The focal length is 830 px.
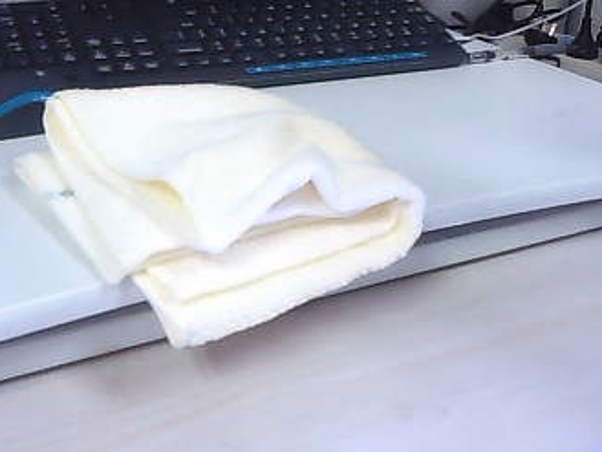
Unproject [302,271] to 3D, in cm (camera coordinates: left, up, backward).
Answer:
(-0.1, -2.3, -42.5)

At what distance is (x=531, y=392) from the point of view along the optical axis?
1.445 feet

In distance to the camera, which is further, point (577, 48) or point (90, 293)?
point (577, 48)

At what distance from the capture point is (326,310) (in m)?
0.499

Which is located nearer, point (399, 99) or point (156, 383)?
point (156, 383)

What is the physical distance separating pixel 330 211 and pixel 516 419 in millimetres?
139

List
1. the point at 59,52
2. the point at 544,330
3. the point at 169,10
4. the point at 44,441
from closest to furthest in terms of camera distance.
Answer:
the point at 44,441, the point at 544,330, the point at 59,52, the point at 169,10

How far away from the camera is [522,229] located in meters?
0.563

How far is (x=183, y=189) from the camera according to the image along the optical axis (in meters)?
0.417

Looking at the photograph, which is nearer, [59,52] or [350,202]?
[350,202]

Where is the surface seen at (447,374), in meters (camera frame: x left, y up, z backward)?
(-0.078, -0.079, -0.451)

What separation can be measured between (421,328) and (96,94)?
240 millimetres

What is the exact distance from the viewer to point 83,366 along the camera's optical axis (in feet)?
1.434

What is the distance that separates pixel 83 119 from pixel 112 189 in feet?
0.194

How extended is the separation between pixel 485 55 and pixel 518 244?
0.304m

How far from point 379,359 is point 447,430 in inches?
2.44

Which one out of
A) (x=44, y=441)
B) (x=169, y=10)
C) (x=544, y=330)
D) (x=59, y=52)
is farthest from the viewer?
(x=169, y=10)

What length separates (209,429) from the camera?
402 millimetres

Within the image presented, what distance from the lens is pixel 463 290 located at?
0.528m

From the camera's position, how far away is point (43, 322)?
15.60 inches

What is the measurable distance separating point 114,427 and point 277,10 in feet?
1.556

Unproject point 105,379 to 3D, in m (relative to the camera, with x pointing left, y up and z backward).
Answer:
(0.099, -0.078, -0.429)

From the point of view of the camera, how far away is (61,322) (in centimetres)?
40.2
